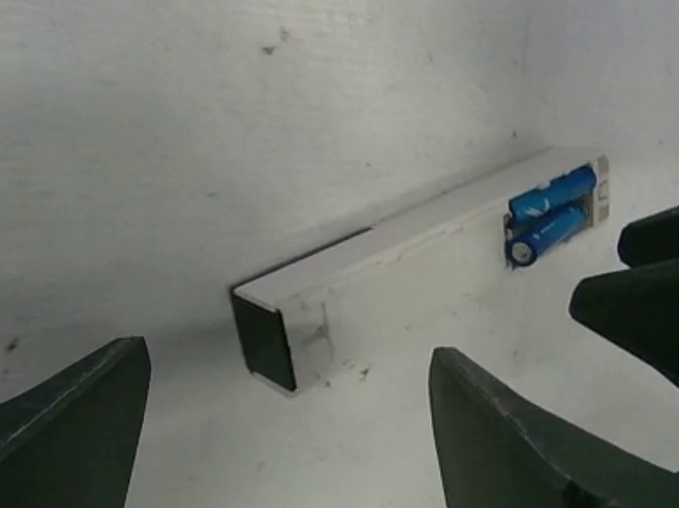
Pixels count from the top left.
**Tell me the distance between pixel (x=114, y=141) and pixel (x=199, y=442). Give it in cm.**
8.7

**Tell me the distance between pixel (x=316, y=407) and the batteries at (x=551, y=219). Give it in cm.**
10.0

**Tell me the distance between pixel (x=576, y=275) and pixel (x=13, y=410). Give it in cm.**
25.1

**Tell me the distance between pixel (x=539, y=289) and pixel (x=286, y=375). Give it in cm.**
14.2

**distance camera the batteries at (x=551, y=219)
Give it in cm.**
23.6

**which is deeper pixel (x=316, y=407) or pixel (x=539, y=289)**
pixel (x=539, y=289)

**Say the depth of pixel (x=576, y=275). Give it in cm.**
30.0

